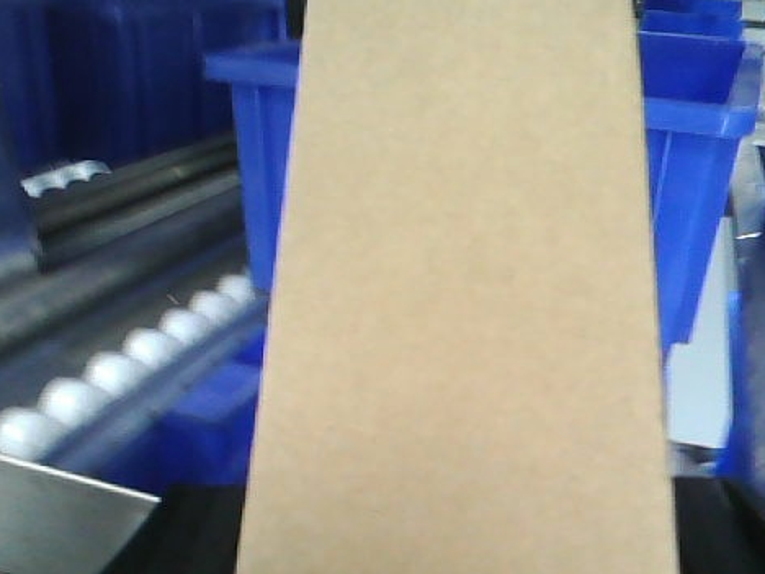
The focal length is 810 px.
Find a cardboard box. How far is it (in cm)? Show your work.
Location: (466, 309)
Edges: (268, 340), (657, 340)
Size in the image = 657 - 268 = 389 px
Physical size ≈ 4.5 cm
Distance = focal length * physical size / size in the image = 810 * 4.5 / 389 = 9.4 cm
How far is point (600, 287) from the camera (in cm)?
9.5
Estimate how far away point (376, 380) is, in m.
0.09
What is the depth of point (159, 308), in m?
0.60
